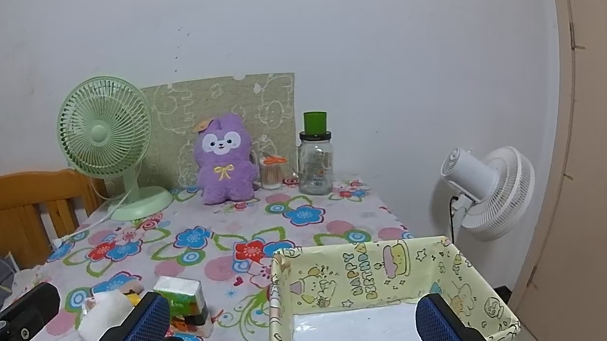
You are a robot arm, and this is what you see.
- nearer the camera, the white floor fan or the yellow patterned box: The yellow patterned box.
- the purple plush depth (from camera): 26 in.
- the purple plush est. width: 5 in.
